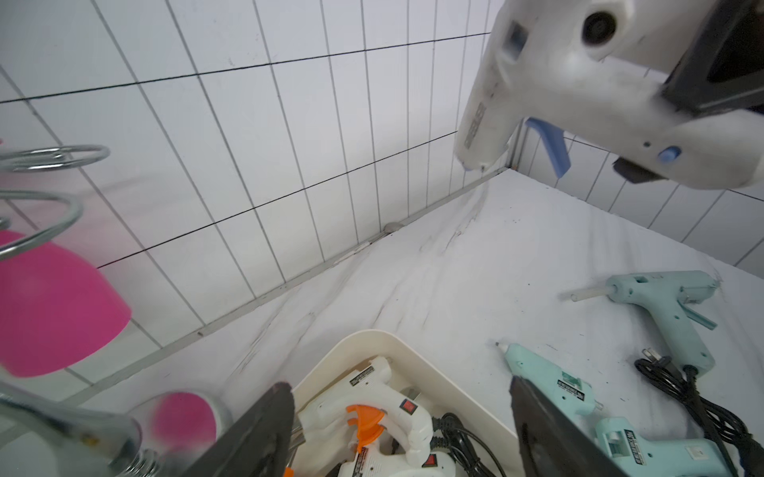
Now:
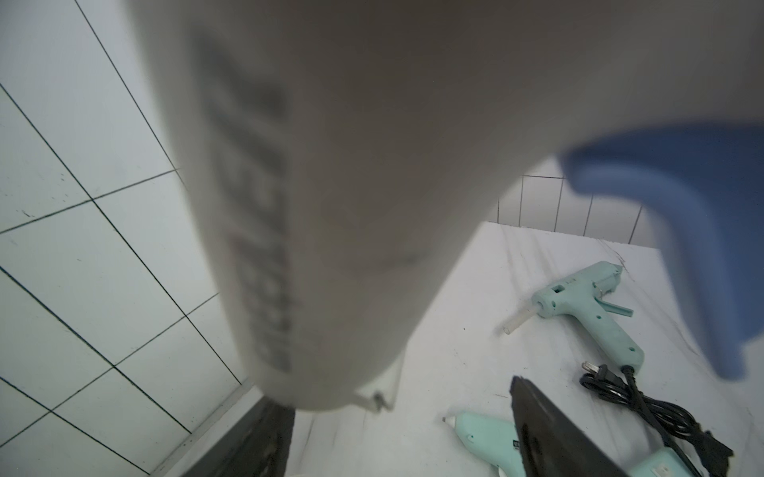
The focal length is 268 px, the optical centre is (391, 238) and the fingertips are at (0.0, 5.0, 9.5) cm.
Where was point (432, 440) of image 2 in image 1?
[481, 355]
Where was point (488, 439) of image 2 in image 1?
[536, 370]
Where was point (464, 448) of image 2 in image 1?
[509, 370]
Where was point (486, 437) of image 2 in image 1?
[534, 369]
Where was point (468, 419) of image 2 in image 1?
[520, 350]
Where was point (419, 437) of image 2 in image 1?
[470, 349]
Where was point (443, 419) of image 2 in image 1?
[496, 344]
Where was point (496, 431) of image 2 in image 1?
[543, 367]
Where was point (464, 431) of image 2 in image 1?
[515, 358]
